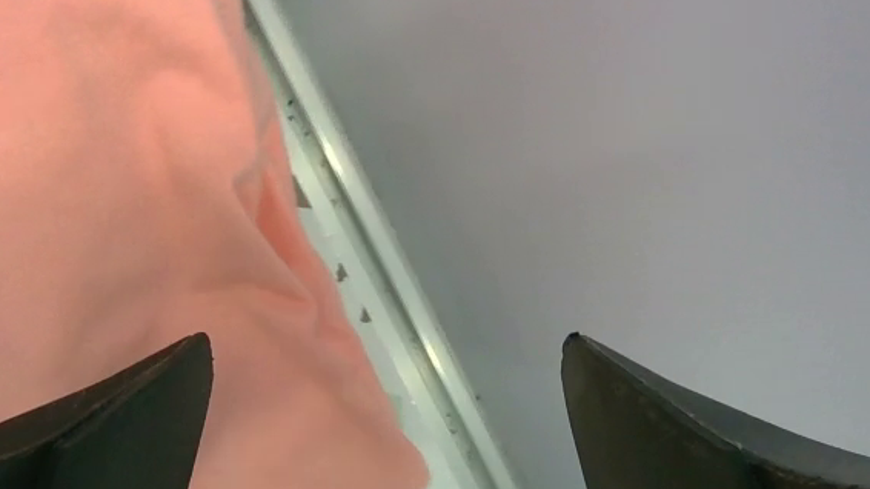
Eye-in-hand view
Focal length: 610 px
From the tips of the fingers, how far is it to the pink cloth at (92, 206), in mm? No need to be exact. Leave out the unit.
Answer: 99
